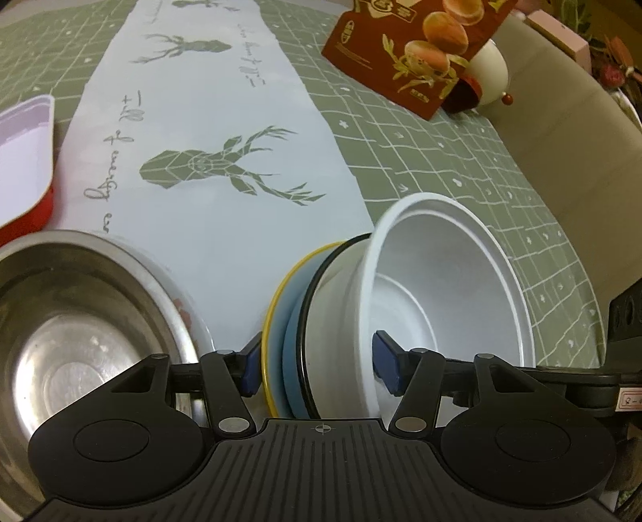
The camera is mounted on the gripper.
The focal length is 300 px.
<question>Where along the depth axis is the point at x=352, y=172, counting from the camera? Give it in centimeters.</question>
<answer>30.6 centimeters</answer>
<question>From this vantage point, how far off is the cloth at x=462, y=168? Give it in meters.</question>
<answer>0.419 meters</answer>
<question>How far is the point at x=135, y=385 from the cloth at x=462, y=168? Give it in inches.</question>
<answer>19.0 inches</answer>
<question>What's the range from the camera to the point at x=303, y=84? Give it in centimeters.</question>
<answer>36.9 centimeters</answer>
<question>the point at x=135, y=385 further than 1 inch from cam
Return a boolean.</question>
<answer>true</answer>
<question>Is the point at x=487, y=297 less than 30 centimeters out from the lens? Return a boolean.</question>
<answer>true</answer>
